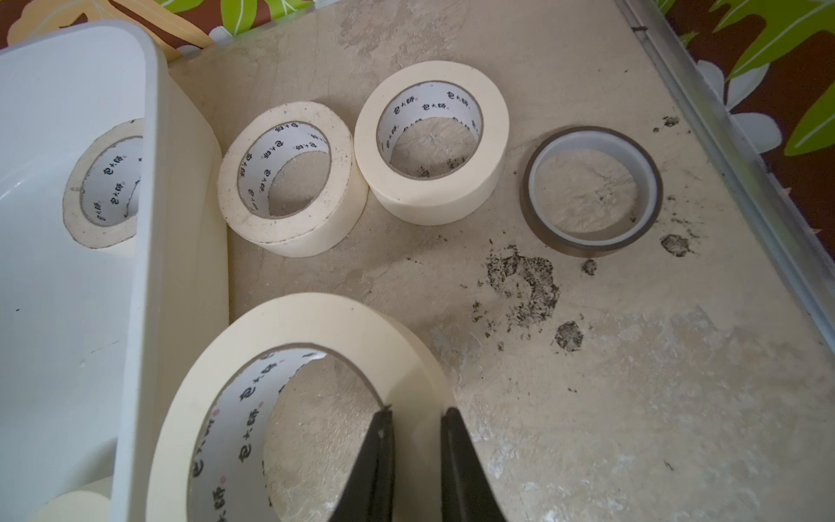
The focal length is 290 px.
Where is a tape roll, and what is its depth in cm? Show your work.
Location: (436, 89)
Edges: (355, 130), (504, 154)
Size in the image = sqrt((504 - 355)**2 + (154 - 130)**2) = 151 px
True size ~ 11.4 cm
Depth = focal length * true size / size in the image = 290 * 11.4 / 151 = 21.9 cm
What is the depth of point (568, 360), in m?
0.198
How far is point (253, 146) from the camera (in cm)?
24.2
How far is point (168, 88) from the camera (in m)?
0.204
